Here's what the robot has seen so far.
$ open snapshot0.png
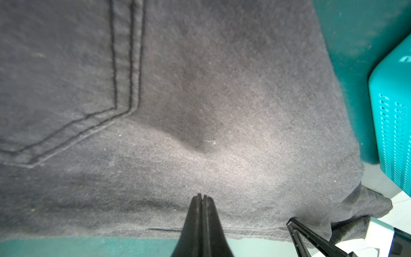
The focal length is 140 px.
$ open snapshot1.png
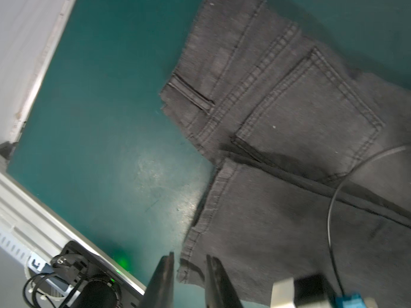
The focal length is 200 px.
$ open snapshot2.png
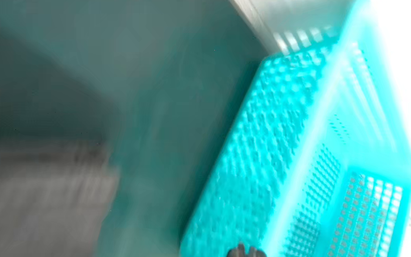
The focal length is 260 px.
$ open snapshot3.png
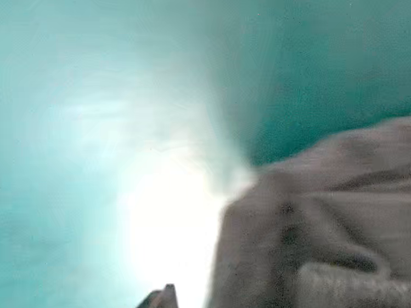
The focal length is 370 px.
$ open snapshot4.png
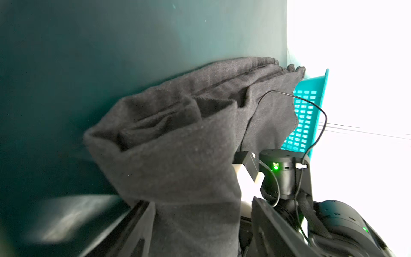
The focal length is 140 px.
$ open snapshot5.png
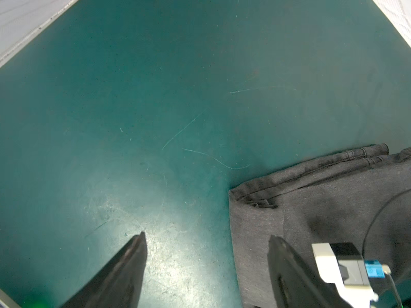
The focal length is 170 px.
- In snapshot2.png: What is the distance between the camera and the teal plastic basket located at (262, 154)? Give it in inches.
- 7.6 in or so.
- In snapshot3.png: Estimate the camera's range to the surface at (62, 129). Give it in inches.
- Around 5.4 in.
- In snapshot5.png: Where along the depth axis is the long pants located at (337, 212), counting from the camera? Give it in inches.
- The depth is 11.1 in.
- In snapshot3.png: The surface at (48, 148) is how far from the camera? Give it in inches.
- About 5.5 in.
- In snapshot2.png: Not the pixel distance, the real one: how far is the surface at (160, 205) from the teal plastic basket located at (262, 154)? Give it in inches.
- ~3.3 in
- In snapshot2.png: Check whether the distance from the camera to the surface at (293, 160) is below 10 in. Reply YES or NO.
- YES
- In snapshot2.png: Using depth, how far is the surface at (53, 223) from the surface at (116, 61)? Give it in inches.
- They're about 3.7 in apart.
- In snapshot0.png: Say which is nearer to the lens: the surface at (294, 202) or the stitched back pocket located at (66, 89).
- The stitched back pocket located at (66, 89) is in front.
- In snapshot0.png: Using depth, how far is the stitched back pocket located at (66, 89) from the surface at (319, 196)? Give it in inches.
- Estimated: 12.2 in.
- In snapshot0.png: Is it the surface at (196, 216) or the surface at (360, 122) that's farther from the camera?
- I think the surface at (360, 122).
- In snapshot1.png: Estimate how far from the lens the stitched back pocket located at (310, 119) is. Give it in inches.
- Roughly 9.9 in from the viewpoint.
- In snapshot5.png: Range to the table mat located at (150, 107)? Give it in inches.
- Roughly 10.2 in from the viewpoint.
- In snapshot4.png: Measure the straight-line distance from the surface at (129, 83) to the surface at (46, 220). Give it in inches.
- Just about 2.7 in.
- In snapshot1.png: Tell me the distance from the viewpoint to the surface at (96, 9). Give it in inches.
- About 10.3 in from the camera.
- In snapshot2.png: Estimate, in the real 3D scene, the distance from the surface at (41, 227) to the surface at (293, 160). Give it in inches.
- Looks like 5.8 in.
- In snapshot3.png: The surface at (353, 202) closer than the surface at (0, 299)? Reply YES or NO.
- YES
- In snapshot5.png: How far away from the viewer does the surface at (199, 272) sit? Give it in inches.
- 10.1 in.
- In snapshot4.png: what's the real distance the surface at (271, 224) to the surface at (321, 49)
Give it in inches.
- Looks like 22.1 in.
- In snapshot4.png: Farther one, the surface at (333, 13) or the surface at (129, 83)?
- The farther one is the surface at (333, 13).
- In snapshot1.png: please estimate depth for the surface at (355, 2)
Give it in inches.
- About 9.1 in.
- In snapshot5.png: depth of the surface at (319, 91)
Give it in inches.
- It's 11.4 in away.
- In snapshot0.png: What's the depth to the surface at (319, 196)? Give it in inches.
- 8.6 in from the camera.
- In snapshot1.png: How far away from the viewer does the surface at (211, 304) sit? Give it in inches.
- 3.1 in from the camera.
